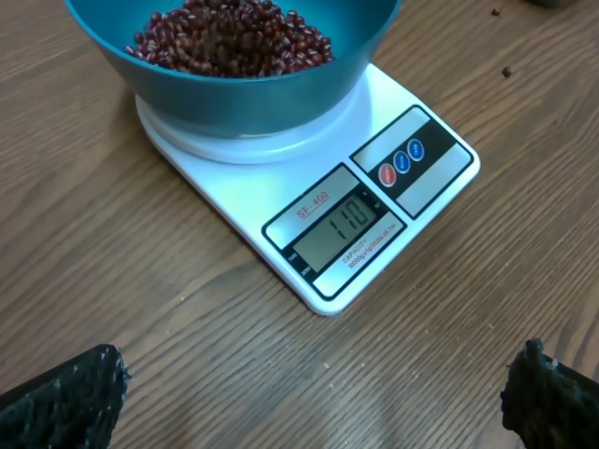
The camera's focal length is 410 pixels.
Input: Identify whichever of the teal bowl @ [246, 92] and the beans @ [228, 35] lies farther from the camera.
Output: The beans.
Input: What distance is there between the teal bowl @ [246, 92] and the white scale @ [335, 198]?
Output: About 88 millimetres.
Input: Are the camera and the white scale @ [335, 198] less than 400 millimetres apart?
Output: Yes.
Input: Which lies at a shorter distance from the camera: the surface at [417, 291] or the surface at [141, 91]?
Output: The surface at [141, 91].
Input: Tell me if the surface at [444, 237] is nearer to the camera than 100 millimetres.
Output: No.
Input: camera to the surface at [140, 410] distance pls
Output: About 204 millimetres.
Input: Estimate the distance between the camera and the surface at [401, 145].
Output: About 257 millimetres.
